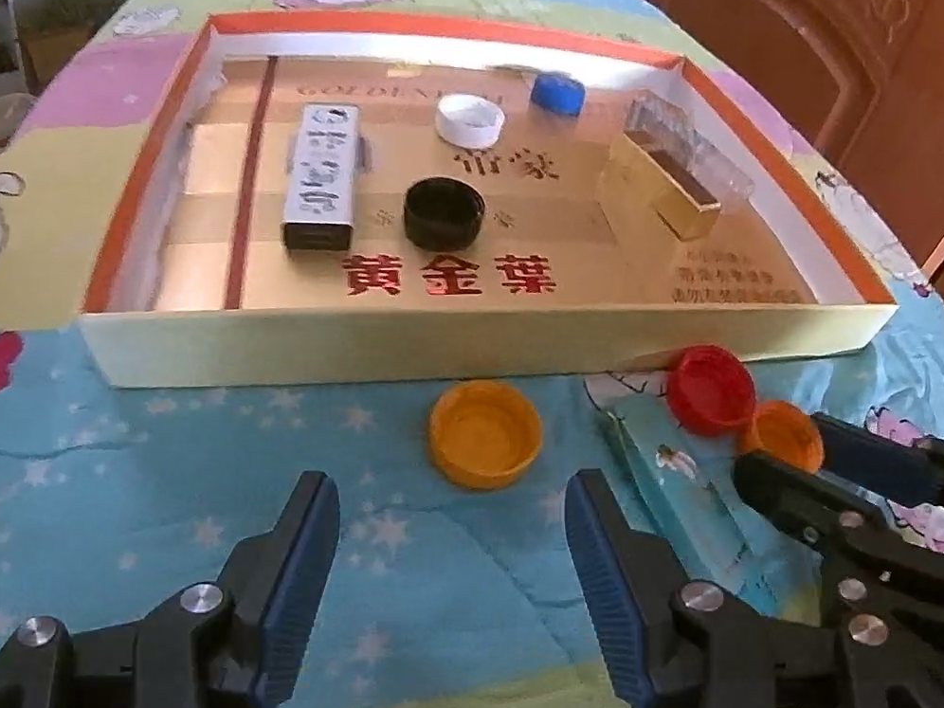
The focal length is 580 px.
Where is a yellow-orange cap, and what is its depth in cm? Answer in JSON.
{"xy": [484, 433], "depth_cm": 15.7}
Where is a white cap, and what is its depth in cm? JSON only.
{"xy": [469, 119], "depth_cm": 24.6}
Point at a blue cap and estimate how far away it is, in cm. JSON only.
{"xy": [553, 94], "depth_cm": 29.6}
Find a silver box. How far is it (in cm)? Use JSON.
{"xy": [325, 173], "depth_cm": 20.7}
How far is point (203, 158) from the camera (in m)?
0.222
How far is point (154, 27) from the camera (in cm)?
32.6
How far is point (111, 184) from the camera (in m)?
0.207
